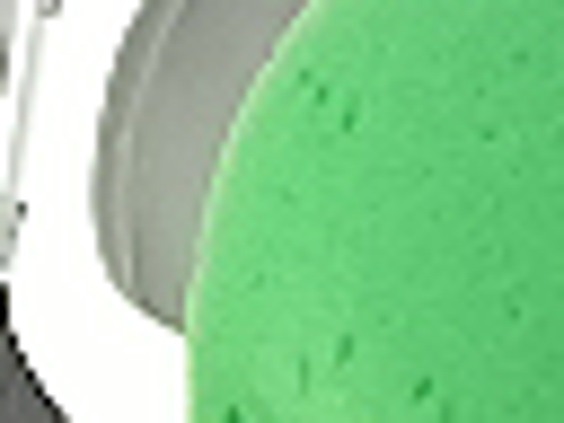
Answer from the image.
Input: How do the toilet seat at (92, 365) and pixel (39, 39) compare, which is closer to the camera?
Output: the toilet seat at (92, 365)
Input: How far is pixel (66, 154) from me, looking through this camera?
Output: 0.525 m
Input: How far does the camera sit from pixel (198, 118)?
Output: 0.571 m
Input: Give me the range from the camera to pixel (180, 171).
Output: 0.573 m
Input: Find the distance between the toilet seat at (92, 365) and pixel (57, 13).
Output: 0.245 m
Input: Pixel (57, 13) — depth?
Output: 0.552 m
Input: How far would I have to move to get from pixel (198, 118) to pixel (39, 39) in a straight line?
Output: 0.117 m
Input: Can you tell how far pixel (127, 189) is from the camera?
Output: 0.550 m
